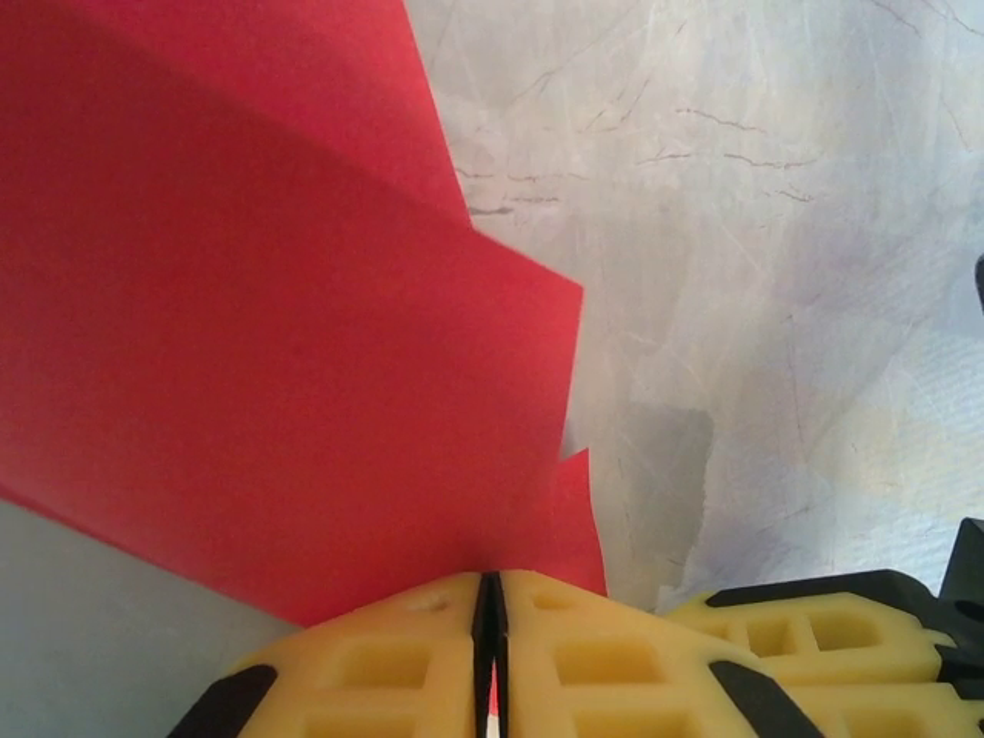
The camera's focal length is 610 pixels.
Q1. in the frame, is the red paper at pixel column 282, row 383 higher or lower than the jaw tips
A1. Higher.

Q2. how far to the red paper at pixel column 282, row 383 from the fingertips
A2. Around 4.9 centimetres.

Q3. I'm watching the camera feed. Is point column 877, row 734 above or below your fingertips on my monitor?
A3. Below.

